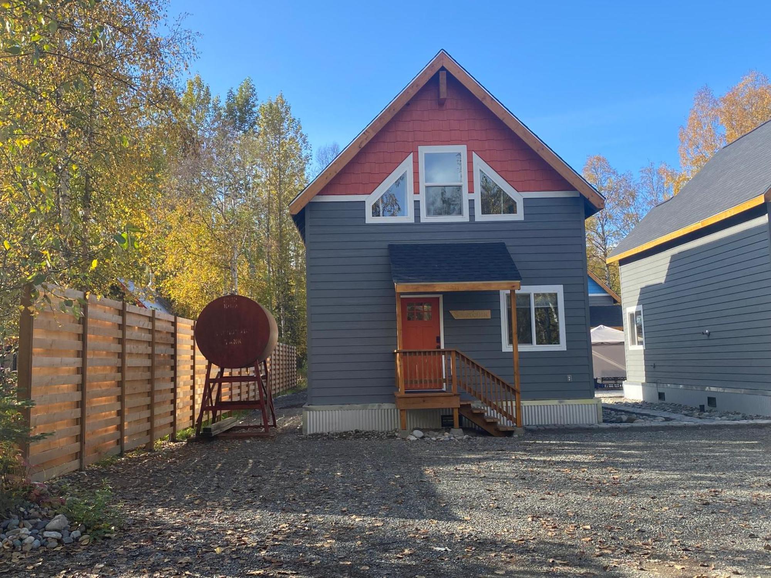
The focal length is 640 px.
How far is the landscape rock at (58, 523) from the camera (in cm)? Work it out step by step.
Edge pixels: (45, 530), (65, 516)
Actual size ≈ 19.7 cm
Size in pixels = √((65 − 45)² + (530 − 516)²) = 24 px
Distance from the camera = focal length × actual size ÷ size in pixels = 640 × 19.7 ÷ 24 = 525.3 cm
